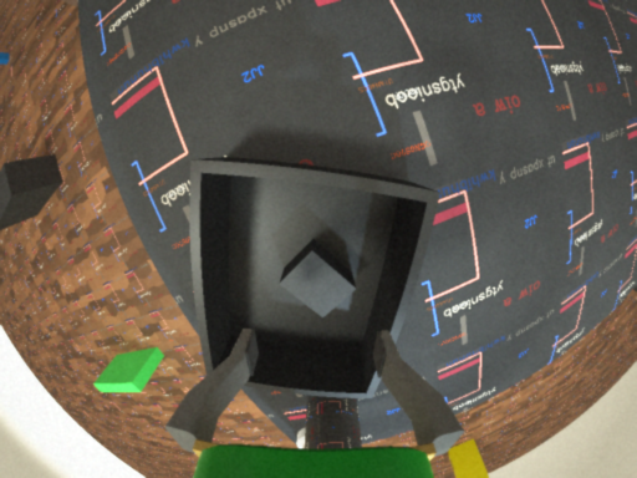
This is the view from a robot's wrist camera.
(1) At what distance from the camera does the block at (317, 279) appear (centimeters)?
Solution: 20.6 centimeters
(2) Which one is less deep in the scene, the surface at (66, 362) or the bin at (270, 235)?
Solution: the bin at (270, 235)
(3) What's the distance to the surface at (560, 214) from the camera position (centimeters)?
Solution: 21.7 centimeters
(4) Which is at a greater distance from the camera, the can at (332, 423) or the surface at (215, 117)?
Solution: the can at (332, 423)
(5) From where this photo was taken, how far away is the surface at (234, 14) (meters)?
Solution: 0.162 meters
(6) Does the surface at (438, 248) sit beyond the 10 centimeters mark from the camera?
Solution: yes
